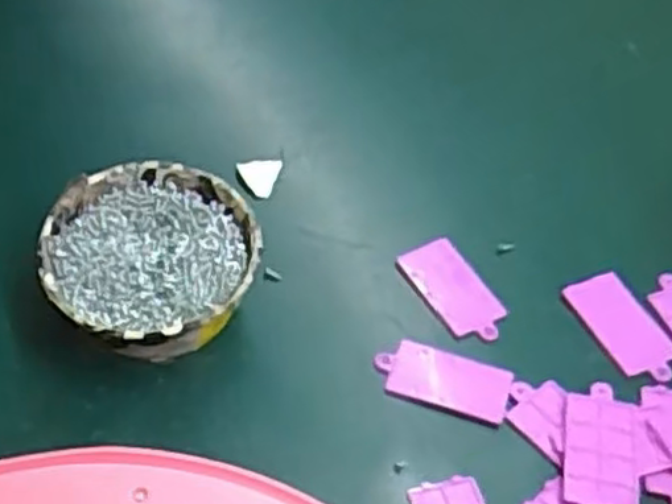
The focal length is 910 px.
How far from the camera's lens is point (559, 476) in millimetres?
456

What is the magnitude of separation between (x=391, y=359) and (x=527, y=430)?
0.248 ft

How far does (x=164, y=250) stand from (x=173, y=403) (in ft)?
0.277

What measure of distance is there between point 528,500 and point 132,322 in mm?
212

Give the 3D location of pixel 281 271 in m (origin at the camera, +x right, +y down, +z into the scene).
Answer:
(-0.032, 0.012, 0.524)

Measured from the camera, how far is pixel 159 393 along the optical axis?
18.15 inches

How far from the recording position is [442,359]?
0.495 m

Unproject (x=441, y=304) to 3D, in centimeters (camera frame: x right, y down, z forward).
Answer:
(5.6, 3.0, 52.4)

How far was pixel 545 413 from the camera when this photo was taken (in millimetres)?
478

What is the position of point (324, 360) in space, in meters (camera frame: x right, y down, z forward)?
(-0.007, 0.059, 0.489)

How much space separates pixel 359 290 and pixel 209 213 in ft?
0.321

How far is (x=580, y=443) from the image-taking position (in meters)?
0.467

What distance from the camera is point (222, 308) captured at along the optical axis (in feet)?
1.498

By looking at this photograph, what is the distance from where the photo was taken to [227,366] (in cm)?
47.5

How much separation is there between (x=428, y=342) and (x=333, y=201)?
115mm

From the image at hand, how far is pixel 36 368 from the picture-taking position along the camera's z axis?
46.8 centimetres

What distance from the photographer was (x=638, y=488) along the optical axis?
45.7cm
